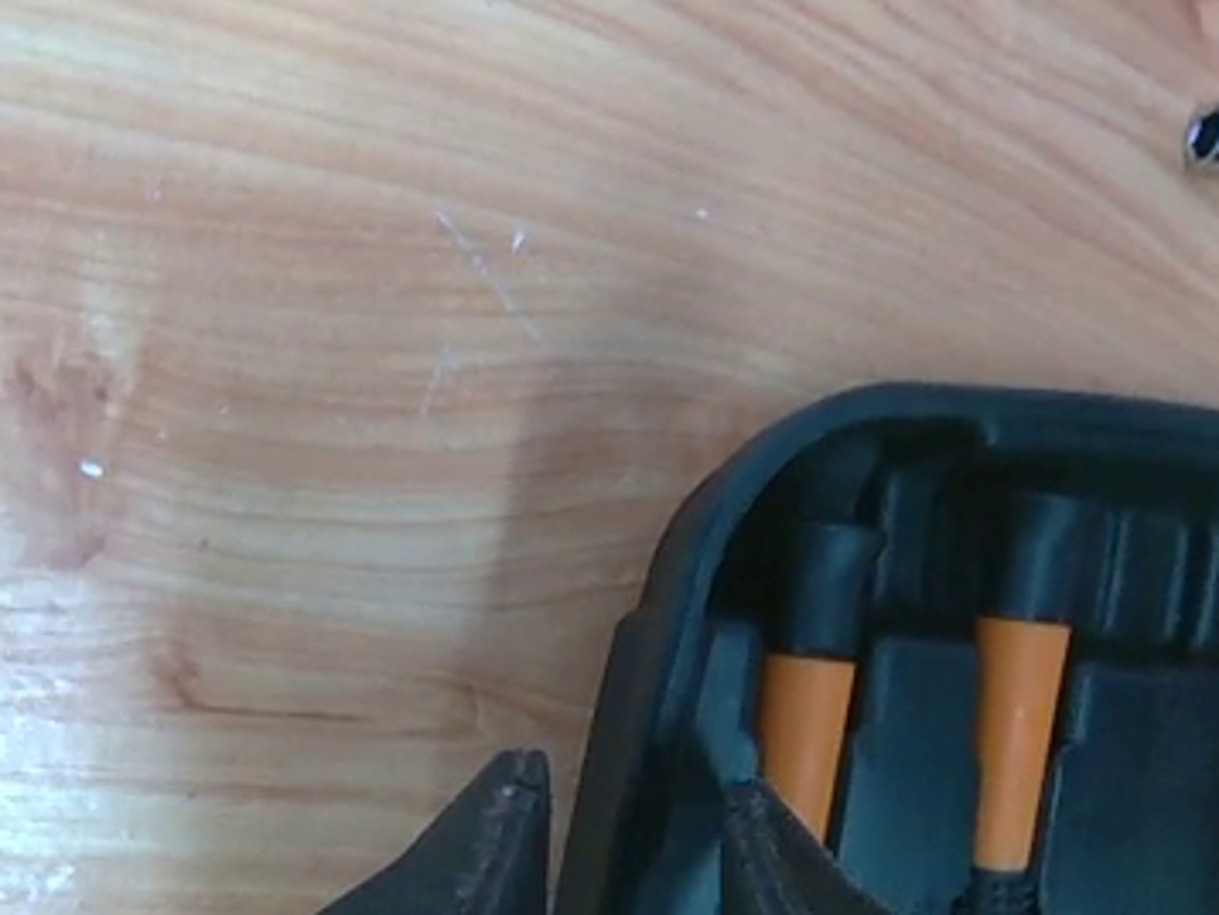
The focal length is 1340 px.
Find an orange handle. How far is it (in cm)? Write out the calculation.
Location: (1019, 653)
Endpoints: (1020, 869), (1024, 623)
Apparent span = sqrt((1024 - 1020)^2 + (869 - 623)^2) = 246 px
True span ≈ 3.1 cm
Distance from the camera = focal length * true span / apparent span = 1340 * 3.1 / 246 = 16.9 cm
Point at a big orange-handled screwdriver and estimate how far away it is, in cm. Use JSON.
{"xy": [814, 636], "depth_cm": 15.6}
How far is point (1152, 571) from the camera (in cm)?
18.7
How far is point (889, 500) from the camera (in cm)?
16.2
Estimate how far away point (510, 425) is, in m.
0.171
